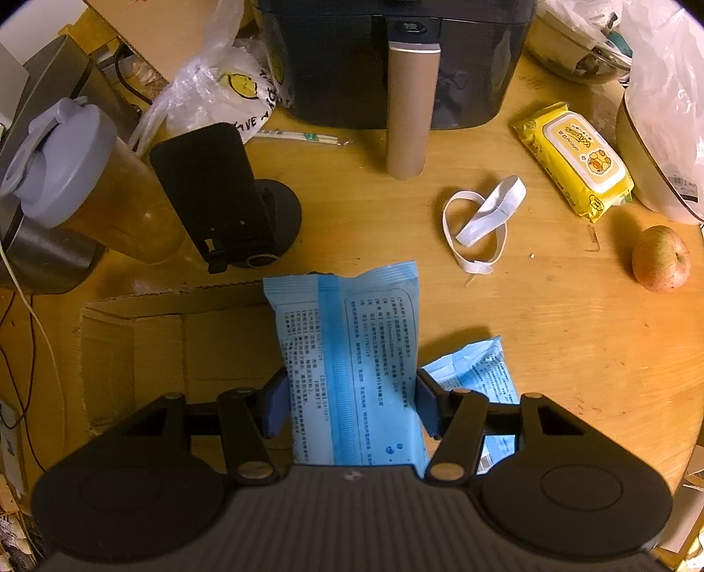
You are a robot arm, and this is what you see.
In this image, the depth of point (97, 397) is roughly 21 cm.
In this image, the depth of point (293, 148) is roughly 31 cm.
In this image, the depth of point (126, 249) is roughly 23 cm.
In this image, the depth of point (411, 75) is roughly 17 cm.
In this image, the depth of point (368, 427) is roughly 13 cm.
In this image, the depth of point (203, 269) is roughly 29 cm.
